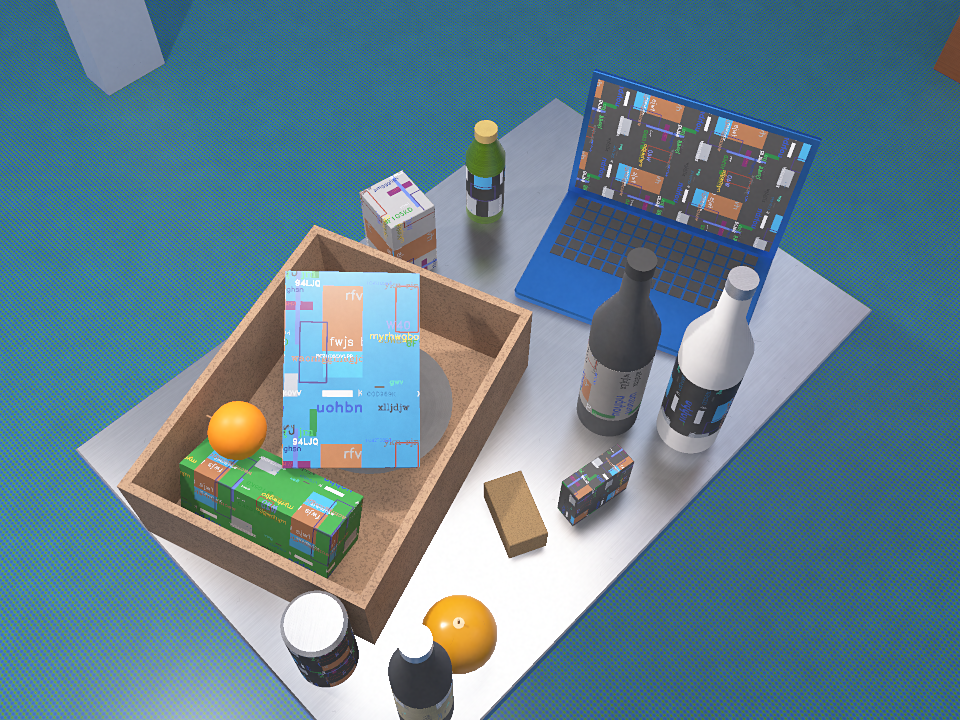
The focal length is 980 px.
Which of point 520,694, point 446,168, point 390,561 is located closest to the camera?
point 390,561

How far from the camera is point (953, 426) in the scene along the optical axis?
7.118ft

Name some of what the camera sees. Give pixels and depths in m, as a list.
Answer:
- bottle (485,175): 1.307 m
- can (320,638): 0.950 m

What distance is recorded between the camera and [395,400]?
110.7 centimetres

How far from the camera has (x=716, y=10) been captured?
2.92 metres

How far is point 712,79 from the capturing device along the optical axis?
9.059 ft

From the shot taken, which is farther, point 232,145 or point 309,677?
point 232,145

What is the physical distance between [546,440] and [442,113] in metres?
1.68

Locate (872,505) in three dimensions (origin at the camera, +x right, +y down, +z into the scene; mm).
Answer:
(824, 305, 2066)

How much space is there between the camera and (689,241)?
1.36m

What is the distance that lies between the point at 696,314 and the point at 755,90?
5.485ft

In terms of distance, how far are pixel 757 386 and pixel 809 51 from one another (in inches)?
75.60

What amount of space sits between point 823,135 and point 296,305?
1.99 metres

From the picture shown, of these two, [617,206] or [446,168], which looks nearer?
[617,206]

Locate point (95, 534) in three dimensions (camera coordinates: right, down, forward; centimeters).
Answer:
(-78.9, 35.8, 201.9)

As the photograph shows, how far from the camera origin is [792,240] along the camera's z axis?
2.45m

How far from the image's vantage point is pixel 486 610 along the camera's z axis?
1.03 meters

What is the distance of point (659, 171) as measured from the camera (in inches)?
52.52
